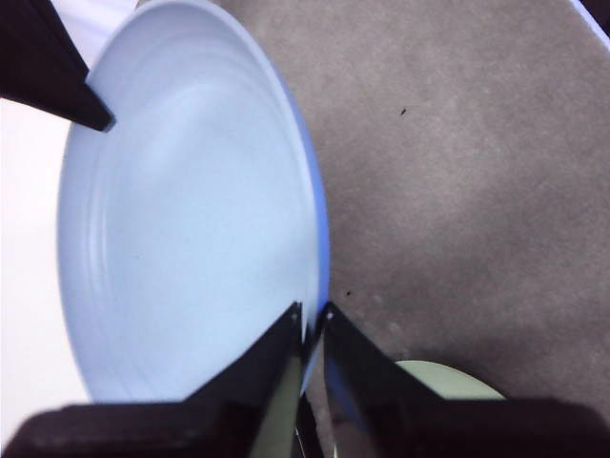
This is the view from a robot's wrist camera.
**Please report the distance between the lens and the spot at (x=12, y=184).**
Depth: 0.761 meters.

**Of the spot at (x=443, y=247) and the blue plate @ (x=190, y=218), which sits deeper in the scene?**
It's the spot at (x=443, y=247).

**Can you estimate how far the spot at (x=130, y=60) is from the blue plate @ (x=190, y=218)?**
About 0.072 meters.

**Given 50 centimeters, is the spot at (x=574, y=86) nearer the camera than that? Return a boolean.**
True

